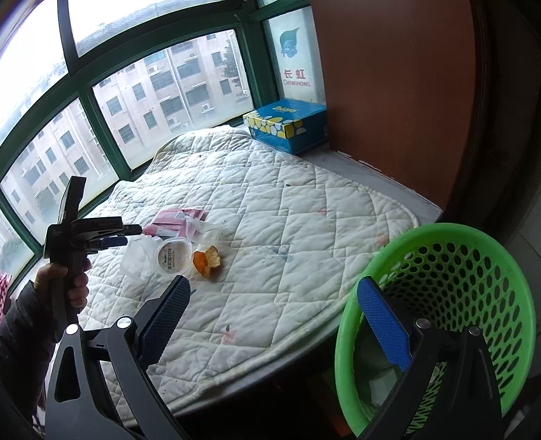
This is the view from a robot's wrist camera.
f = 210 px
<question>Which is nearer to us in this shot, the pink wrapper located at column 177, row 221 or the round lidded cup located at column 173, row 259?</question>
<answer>the round lidded cup</answer>
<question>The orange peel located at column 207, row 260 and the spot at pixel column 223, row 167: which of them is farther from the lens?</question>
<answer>the spot at pixel column 223, row 167</answer>
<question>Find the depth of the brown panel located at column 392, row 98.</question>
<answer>around 25.6cm</answer>
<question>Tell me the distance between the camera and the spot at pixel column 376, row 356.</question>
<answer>around 27.3cm</answer>
